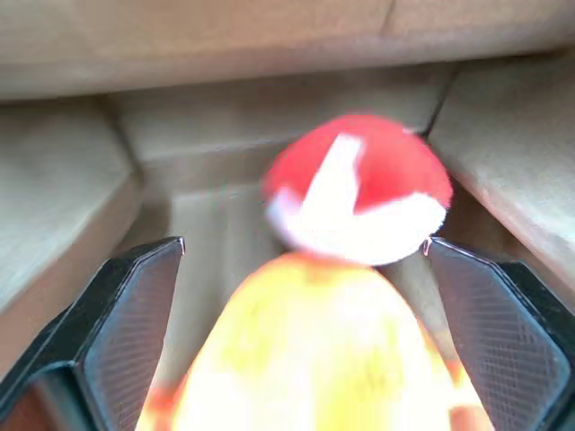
depth of the point at (502,408): 72 mm.
the point at (137,254) / the point at (113,267) distance: 7 mm.
the point at (464,288) z-depth: 87 mm.
depth reading for the point at (97,279): 71 mm.
measured depth of the point at (137,254): 81 mm.
